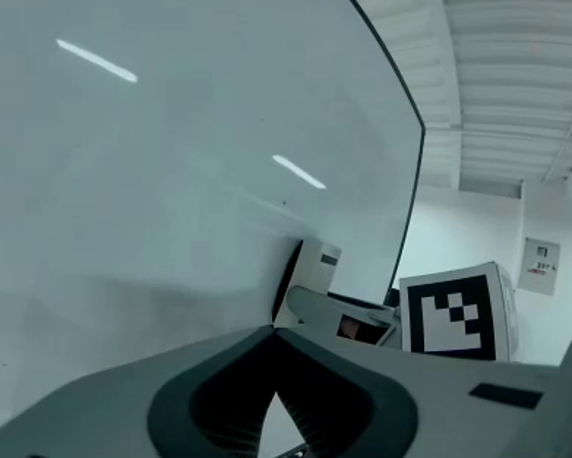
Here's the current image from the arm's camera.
Operator: Find the distance between the spot at (438, 154) and the camera.
A. 145.2cm B. 86.0cm C. 50.9cm D. 245.2cm
Robot: D. 245.2cm
Operator: Depth to the spot at (152, 113), please.
A. 30.1cm B. 14.1cm
Robot: B. 14.1cm
Operator: is the camera less than 50cm away from the spot at (287, 214)
A. Yes B. No
Robot: A. Yes
Operator: Let me check the distance from the spot at (101, 297) to the spot at (334, 215).
A. 11.6cm B. 28.7cm C. 18.2cm
Robot: B. 28.7cm
Operator: Tell me the distance from the camera to the spot at (360, 53).
A. 185.8cm B. 102.2cm C. 31.0cm D. 56.3cm
Robot: C. 31.0cm
Operator: Would you say the spot at (151, 120) lies more than 8cm from where the camera is?
A. No B. Yes
Robot: B. Yes
Operator: What's the distance from my viewpoint to the spot at (334, 215)?
A. 31.6cm B. 61.3cm
Robot: A. 31.6cm
Operator: Please compute the straight-line distance between the spot at (287, 214) and the spot at (438, 154).
A. 309.1cm B. 155.5cm C. 78.3cm D. 614.4cm
Robot: A. 309.1cm
